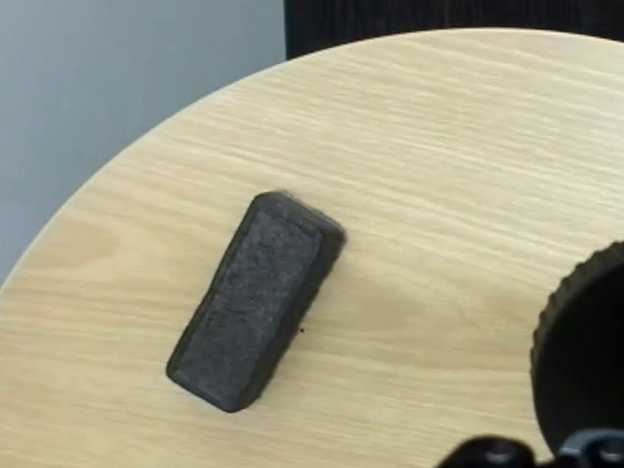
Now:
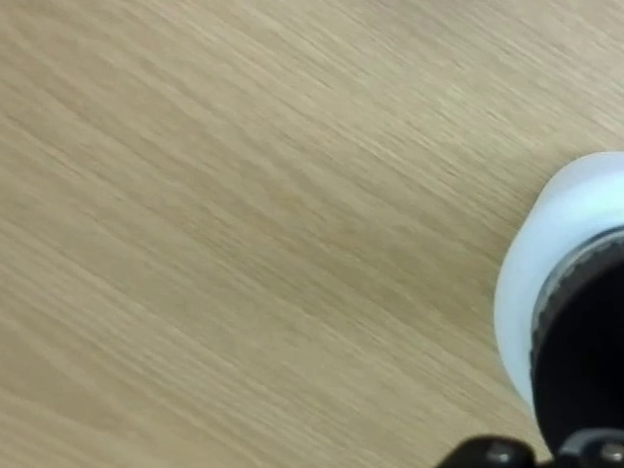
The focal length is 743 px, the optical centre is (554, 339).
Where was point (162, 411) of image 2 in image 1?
out of view
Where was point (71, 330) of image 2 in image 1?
out of view
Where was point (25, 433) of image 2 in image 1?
out of view
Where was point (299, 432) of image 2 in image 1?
out of view
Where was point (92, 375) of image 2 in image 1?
out of view
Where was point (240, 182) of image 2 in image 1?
out of view
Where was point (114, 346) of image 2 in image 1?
out of view
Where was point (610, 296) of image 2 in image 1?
moved
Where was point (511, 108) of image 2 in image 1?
out of view
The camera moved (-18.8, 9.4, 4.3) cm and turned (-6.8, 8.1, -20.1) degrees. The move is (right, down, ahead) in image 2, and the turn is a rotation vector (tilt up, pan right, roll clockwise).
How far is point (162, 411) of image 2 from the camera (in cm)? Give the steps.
In image 1: out of view, so can't triangulate
Estimated depth ≈ 46.0 cm
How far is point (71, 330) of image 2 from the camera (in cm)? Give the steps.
In image 1: out of view, so can't triangulate
Estimated depth ≈ 44.6 cm
